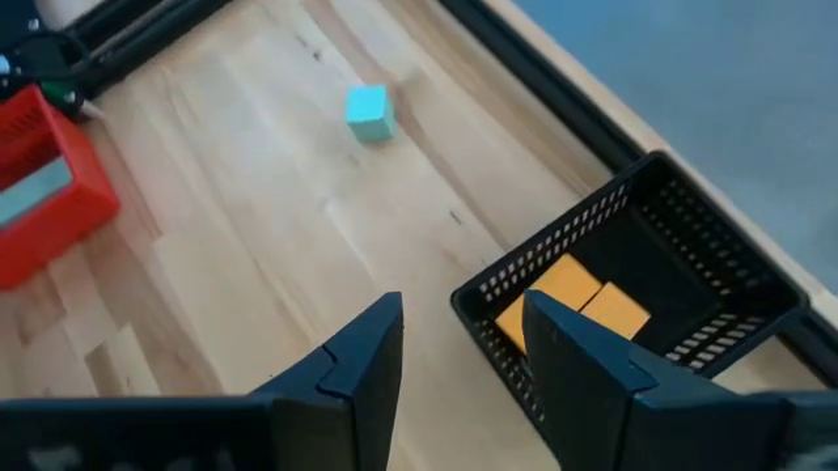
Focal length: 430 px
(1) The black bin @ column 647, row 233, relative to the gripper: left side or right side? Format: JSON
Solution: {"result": "right"}
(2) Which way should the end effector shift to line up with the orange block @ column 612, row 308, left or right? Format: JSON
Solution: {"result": "right"}
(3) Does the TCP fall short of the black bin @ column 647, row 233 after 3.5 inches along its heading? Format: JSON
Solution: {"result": true}
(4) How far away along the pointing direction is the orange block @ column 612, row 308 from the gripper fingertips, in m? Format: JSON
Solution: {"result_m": 0.124}
